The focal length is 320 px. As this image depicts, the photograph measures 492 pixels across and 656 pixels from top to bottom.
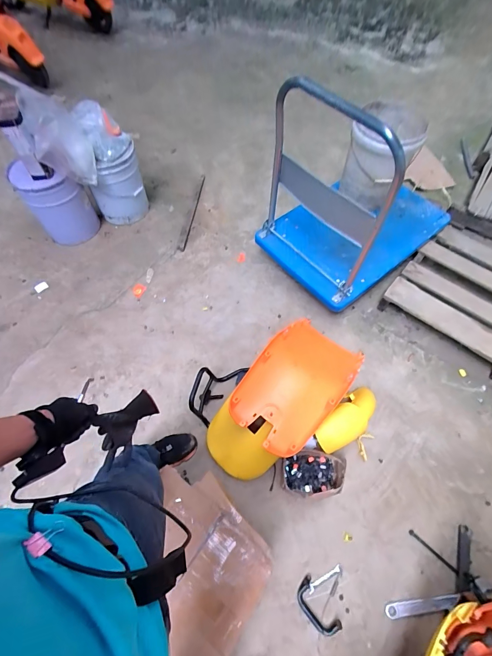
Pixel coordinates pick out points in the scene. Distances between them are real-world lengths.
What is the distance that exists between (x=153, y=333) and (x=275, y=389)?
2.194ft

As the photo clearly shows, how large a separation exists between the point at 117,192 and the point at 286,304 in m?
0.96

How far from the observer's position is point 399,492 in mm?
1140

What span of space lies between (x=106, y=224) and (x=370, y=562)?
1912 mm

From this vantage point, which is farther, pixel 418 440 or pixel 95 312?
pixel 95 312

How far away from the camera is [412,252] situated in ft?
4.92

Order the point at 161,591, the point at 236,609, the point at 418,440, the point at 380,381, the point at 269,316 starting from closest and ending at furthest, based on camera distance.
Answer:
the point at 161,591 < the point at 236,609 < the point at 418,440 < the point at 380,381 < the point at 269,316

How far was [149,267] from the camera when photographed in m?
1.59

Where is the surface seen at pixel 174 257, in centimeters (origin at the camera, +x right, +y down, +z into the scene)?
(-35.9, -35.7, 160.5)

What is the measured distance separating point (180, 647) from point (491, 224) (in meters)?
2.17

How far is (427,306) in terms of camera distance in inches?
54.16

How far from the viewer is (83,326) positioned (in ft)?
4.70

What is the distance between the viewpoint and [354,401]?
3.866ft

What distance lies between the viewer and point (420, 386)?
131.9 cm

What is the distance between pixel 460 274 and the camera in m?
1.56

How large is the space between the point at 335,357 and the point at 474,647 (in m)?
0.87

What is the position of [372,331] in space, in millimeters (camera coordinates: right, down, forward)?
(579, 17, 1451)

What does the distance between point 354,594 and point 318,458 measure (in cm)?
40.2

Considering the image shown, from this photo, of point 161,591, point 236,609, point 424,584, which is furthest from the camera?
point 424,584

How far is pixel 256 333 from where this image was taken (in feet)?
4.68

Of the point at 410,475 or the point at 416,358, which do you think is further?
the point at 416,358

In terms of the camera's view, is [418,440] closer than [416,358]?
Yes

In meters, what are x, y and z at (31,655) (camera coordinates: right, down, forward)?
(-0.141, 0.216, 0.209)
